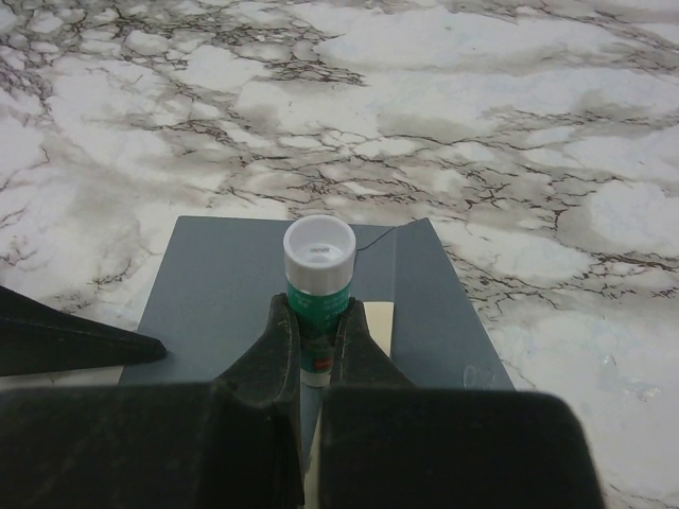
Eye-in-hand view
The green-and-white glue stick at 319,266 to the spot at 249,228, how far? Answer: 10.9 centimetres
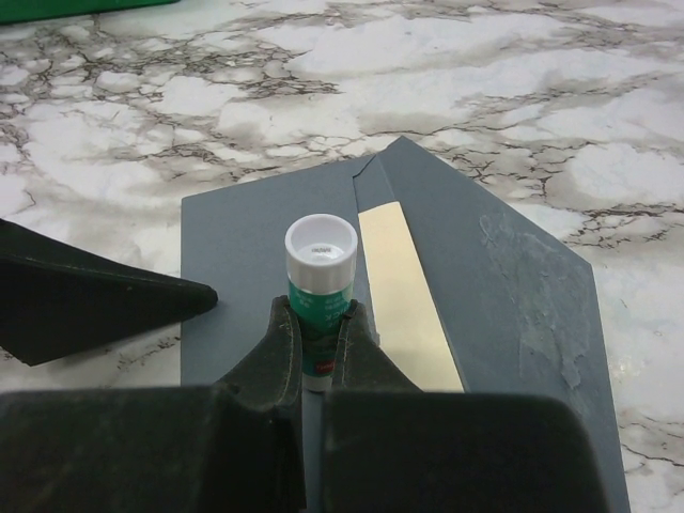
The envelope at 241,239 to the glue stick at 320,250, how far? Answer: 10.9 centimetres
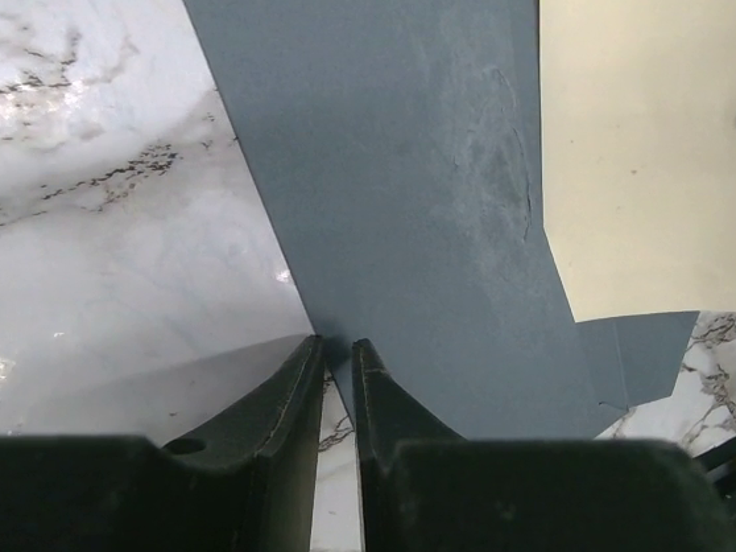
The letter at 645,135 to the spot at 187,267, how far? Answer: 14.9 centimetres
